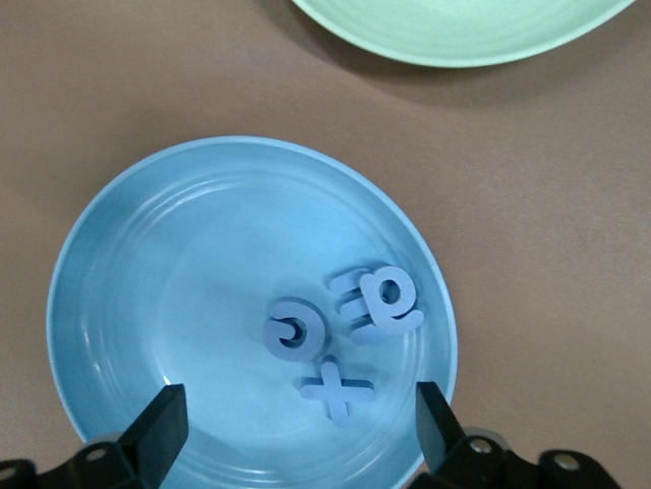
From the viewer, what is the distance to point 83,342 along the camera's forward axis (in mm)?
202

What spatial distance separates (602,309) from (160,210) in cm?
23.1

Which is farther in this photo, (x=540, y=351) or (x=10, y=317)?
(x=10, y=317)

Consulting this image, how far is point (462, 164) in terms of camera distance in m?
0.19

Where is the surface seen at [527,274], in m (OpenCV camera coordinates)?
(0.101, 0.014, 0.198)

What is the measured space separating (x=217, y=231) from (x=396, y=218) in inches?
3.66

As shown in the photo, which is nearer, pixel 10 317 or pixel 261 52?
pixel 261 52

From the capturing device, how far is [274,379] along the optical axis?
0.21m

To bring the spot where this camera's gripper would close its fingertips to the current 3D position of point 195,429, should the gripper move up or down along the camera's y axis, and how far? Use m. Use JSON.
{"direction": "down", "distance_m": 0.041}

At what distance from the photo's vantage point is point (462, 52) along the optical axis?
0.17 metres

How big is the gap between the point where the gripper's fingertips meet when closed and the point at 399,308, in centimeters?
5.9

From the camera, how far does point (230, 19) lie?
196mm

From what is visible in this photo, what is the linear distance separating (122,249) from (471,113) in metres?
0.19

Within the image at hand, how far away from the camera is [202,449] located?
21.4cm

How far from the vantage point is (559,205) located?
0.19 metres

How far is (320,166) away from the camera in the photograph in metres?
0.18

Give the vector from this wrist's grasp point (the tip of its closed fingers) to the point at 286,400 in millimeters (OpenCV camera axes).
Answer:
(-11, 22, 44)

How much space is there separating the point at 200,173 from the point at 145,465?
0.13 m

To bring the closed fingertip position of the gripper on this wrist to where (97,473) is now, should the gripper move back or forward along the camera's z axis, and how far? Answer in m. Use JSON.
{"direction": "back", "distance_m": 0.068}

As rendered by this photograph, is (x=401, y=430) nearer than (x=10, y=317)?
Yes

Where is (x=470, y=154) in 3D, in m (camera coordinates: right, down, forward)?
(0.070, -0.045, 0.193)

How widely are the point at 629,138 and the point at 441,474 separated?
7.24 inches

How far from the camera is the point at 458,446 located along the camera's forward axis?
10.5 cm

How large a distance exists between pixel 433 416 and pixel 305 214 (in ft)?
0.37

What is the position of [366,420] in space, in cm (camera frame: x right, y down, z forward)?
(2.0, 8.9, 20.0)
